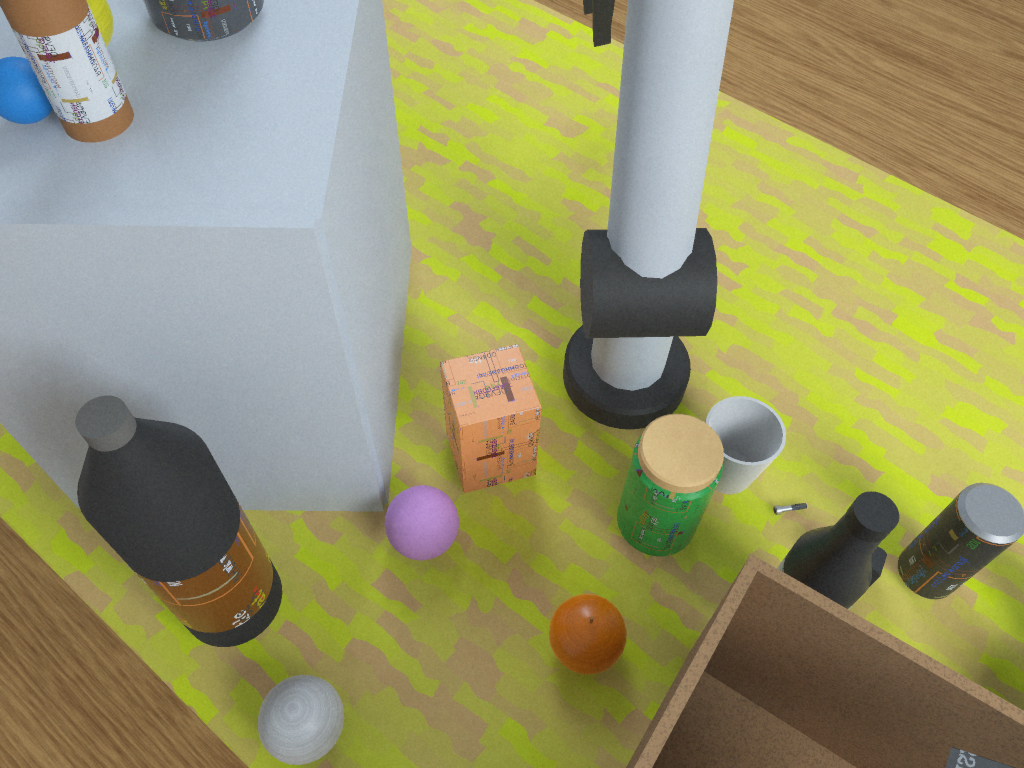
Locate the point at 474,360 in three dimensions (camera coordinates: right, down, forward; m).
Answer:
(-0.033, -0.021, 0.773)

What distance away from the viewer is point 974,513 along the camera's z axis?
68.9 cm

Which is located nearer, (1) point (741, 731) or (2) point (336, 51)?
(2) point (336, 51)

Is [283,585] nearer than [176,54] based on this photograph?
No

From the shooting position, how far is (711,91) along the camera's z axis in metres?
0.64

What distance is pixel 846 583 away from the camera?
0.63 metres

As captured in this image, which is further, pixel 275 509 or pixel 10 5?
pixel 275 509

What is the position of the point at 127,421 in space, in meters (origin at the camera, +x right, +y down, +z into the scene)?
(-0.230, 0.022, 0.522)

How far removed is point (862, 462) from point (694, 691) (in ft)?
0.97

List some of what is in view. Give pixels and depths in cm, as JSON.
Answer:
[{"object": "ball", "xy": [421, 522], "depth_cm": 75.4}, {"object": "bottle", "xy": [175, 522], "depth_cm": 56.7}]

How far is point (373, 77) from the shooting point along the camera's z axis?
0.71m

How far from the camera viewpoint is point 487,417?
0.74 m

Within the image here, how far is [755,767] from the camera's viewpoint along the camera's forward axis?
27.77 inches

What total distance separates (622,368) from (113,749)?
1.25 metres

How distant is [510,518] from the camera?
826 millimetres

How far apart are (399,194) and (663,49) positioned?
35.5 centimetres

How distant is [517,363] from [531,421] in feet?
0.17

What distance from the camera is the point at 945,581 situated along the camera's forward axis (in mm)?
750
